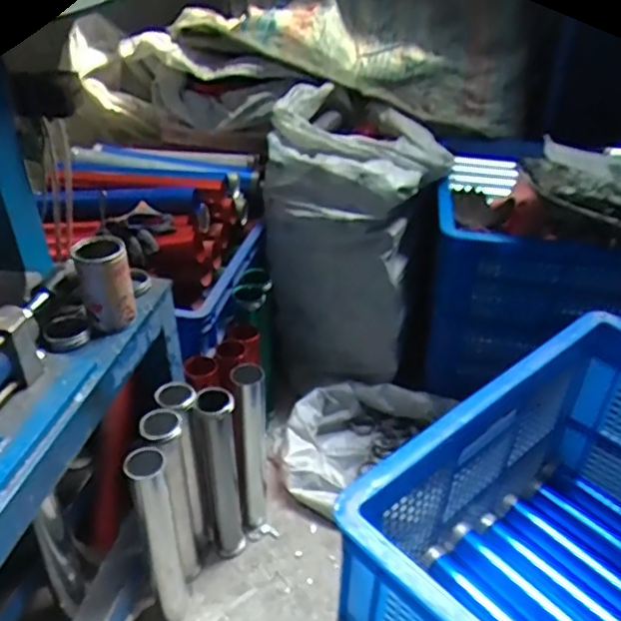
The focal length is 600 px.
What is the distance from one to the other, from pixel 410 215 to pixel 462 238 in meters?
0.143

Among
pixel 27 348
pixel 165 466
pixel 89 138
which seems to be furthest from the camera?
pixel 89 138

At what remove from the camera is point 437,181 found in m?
1.213

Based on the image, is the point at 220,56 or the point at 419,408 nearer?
the point at 419,408

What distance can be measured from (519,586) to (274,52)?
1.169m

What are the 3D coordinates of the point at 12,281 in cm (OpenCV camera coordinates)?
(-39.0, -3.9, 78.7)

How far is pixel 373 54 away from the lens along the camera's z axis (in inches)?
58.36

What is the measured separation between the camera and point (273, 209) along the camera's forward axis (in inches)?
48.05

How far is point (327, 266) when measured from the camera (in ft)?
4.008

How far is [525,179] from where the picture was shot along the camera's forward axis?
3.338 feet

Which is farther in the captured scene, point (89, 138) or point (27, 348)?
point (89, 138)

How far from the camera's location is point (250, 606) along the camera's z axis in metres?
1.005

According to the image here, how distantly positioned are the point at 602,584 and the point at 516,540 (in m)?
0.118

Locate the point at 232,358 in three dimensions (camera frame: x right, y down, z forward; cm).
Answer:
(-12.5, 7.7, 96.3)

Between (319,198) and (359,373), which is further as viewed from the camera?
(359,373)

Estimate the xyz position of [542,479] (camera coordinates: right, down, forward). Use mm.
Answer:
(364, 265, 943)

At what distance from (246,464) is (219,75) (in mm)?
886

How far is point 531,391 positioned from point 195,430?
1.639 feet

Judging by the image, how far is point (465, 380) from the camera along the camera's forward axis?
4.095 ft

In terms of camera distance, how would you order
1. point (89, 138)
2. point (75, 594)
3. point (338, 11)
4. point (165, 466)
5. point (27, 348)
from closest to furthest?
point (27, 348)
point (165, 466)
point (75, 594)
point (338, 11)
point (89, 138)

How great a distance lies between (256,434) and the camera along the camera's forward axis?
3.297 feet

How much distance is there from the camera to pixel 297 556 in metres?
1.073

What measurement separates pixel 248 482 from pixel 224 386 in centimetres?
21.0
